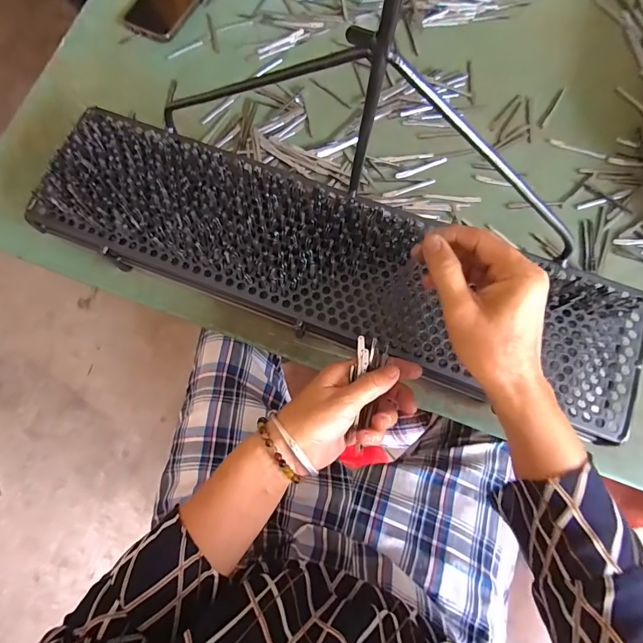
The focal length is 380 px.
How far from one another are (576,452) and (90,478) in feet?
3.54

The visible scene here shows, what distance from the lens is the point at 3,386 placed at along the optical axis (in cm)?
99.5

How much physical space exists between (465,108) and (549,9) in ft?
0.63

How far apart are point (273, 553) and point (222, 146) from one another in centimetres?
46.7

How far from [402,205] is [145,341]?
32.34 inches

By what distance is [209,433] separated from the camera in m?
0.45

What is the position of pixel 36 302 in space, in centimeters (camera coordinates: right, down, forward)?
(-83.2, -5.7, 106.4)

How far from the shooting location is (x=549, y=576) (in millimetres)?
272

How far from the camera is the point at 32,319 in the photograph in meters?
1.05

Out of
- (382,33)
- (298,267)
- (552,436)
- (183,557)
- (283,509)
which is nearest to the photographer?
(382,33)

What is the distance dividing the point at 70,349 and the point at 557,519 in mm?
1150

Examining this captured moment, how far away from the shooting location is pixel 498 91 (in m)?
0.51

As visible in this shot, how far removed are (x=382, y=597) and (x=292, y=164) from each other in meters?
0.46

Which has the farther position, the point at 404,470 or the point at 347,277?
the point at 404,470

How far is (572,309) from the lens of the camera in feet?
1.22

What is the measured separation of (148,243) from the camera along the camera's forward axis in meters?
0.37

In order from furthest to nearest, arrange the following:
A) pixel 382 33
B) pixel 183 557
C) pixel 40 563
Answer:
pixel 40 563, pixel 183 557, pixel 382 33

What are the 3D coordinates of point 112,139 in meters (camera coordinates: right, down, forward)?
(-0.216, -0.188, 0.379)

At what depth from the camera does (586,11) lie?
0.53 meters

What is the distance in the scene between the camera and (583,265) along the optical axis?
454 millimetres

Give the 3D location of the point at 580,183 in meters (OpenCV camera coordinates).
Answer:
(0.309, -0.166, 0.475)

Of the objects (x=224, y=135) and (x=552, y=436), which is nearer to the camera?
(x=552, y=436)

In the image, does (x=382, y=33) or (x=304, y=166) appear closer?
(x=382, y=33)
